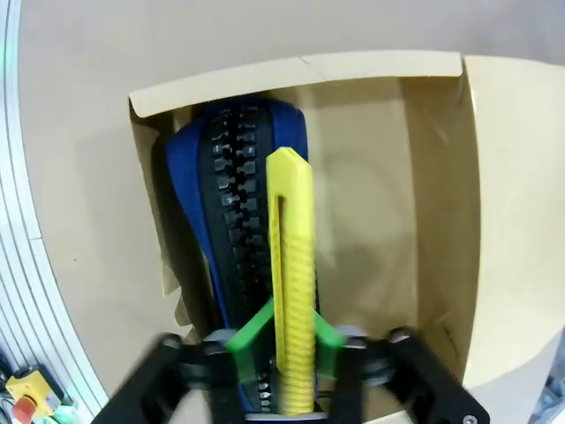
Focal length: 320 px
Along the camera's viewing axis, the pouch near (190, 177) is 149mm out.
The distance from the camera to the knife near (291, 266) is 109mm.
In the comparison between point (531, 399) and point (98, 355), the closer to the camera is point (98, 355).
Checking point (299, 374) against point (79, 21), the one with less depth is point (299, 374).
The camera sees point (305, 342) at a depth of 115mm.
